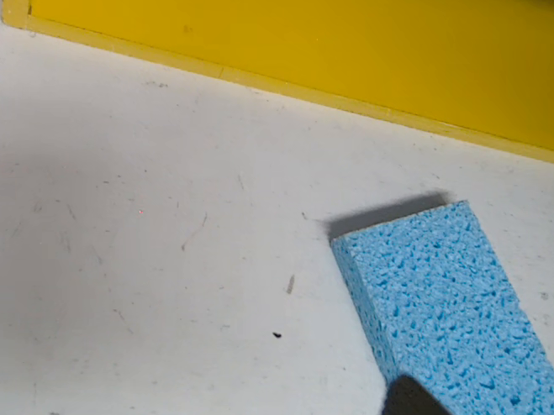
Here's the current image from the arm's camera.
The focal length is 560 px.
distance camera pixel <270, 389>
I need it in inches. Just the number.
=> 10.1
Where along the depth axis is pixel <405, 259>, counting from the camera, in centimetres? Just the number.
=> 28.7
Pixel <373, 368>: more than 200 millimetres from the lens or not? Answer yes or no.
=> Yes.
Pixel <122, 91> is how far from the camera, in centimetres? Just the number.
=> 26.3
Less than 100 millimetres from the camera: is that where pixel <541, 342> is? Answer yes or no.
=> No.
